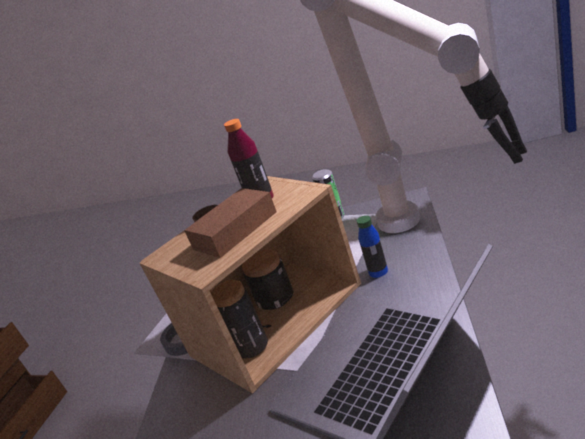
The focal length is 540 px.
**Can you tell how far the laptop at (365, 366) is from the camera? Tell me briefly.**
36.8 inches or so.

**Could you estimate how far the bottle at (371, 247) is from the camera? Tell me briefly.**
Its depth is about 44.2 inches.

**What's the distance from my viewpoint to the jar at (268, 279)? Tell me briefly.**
About 43.8 inches from the camera.

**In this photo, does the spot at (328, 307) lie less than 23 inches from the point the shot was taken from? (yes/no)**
No.

